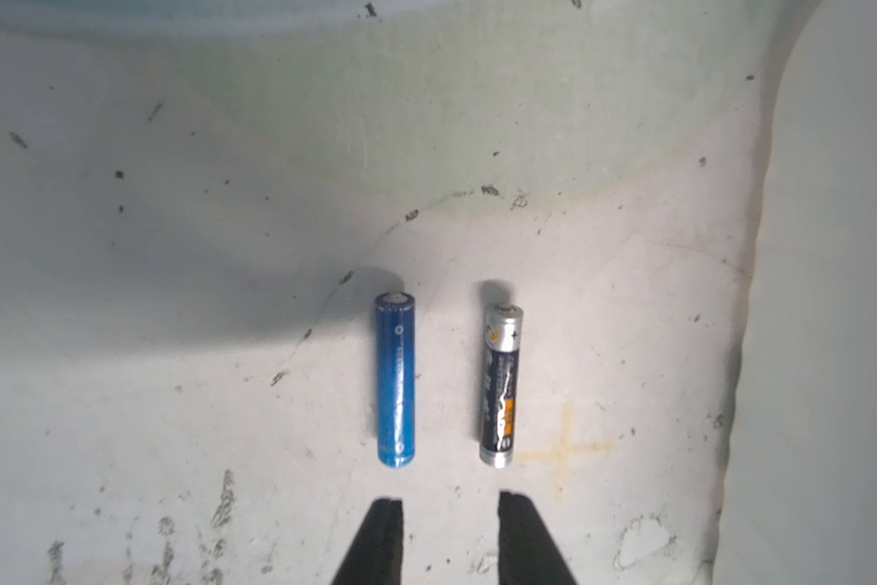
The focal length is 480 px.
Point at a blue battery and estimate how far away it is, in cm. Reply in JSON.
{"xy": [395, 305], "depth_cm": 11.9}
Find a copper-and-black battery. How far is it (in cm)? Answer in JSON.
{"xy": [505, 314], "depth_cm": 12.5}
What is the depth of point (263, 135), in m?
0.11
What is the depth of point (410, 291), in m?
0.13
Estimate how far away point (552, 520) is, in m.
0.15
